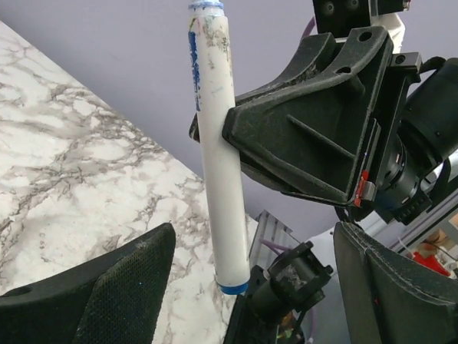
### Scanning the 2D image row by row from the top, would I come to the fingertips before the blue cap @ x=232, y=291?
Yes.

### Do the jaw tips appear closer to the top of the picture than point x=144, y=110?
No.

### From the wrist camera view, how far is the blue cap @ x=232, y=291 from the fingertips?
Looks like 2.8 cm.

